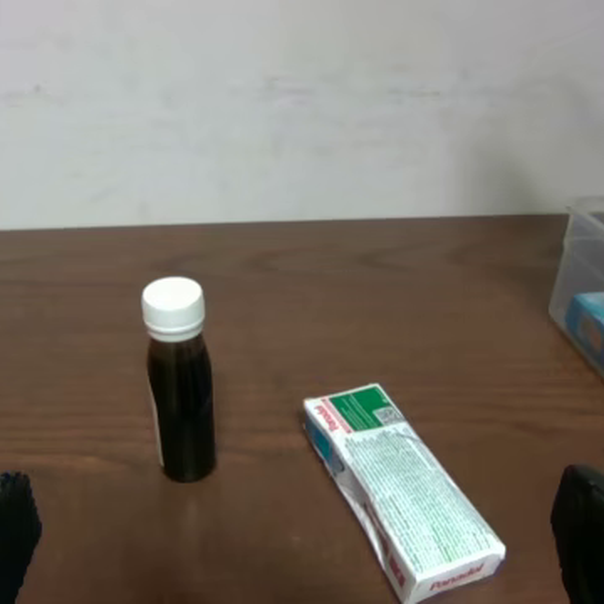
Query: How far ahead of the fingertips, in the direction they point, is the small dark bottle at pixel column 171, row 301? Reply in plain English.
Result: The small dark bottle is 16.0 cm ahead.
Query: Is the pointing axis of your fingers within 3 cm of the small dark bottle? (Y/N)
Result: N
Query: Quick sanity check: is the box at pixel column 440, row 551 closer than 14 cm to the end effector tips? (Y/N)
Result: N
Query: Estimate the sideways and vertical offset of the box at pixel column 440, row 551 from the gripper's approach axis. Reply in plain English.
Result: Go 7.1 cm to the right and 13.3 cm down.
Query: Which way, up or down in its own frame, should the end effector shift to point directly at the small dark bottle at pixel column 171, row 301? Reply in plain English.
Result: You'd move down.
